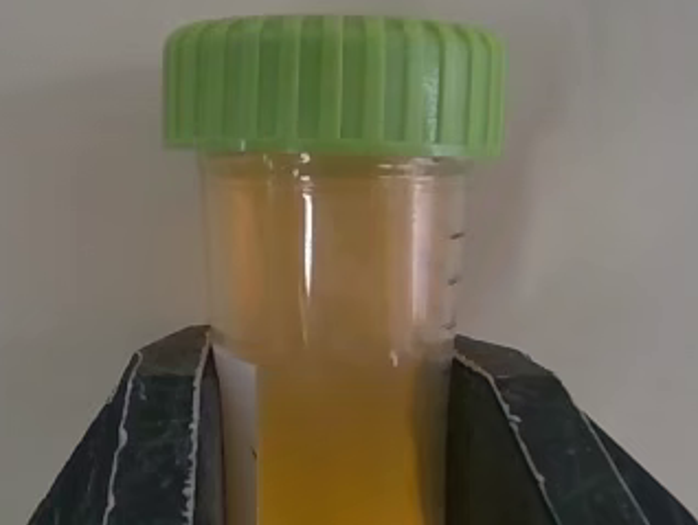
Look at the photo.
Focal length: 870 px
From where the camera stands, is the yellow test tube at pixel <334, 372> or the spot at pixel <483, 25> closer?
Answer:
yellow test tube at pixel <334, 372>
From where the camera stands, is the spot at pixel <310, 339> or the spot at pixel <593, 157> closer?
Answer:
spot at pixel <310, 339>
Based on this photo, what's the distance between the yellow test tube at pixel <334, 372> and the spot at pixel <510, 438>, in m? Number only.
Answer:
0.017
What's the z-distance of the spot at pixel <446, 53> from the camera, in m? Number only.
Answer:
0.080
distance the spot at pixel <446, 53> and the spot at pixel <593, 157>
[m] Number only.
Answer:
0.044
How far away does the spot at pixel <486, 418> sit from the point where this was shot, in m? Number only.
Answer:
0.081
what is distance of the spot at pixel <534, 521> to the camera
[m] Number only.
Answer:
0.067
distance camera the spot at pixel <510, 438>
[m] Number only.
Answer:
0.076
